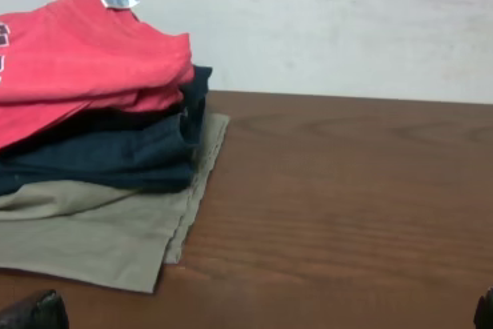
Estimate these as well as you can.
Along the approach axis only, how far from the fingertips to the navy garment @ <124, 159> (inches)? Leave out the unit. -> 9.1
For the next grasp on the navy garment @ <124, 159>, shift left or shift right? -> left
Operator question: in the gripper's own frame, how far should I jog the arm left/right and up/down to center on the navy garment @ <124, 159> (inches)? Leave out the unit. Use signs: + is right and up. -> (-4.6, -3.0)
